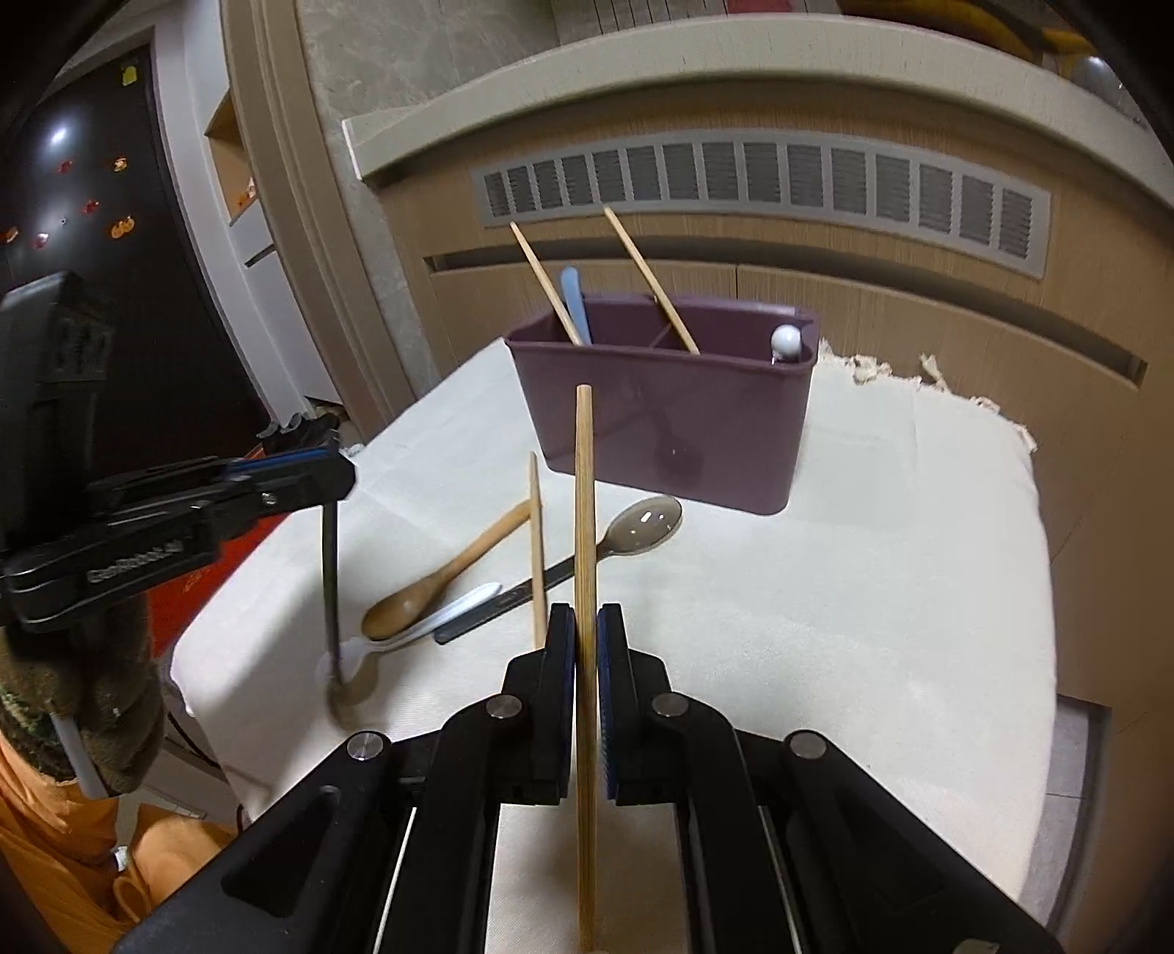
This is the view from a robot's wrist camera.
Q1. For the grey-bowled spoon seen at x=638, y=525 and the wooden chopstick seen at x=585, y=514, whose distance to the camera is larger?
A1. the grey-bowled spoon

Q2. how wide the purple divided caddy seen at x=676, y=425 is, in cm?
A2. around 11 centimeters

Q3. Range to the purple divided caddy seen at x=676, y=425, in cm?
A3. around 25 centimeters

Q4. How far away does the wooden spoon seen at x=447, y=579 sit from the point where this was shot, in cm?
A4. around 27 centimeters

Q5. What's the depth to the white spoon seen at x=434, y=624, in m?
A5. around 0.25 meters

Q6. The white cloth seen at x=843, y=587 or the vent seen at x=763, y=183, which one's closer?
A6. the white cloth

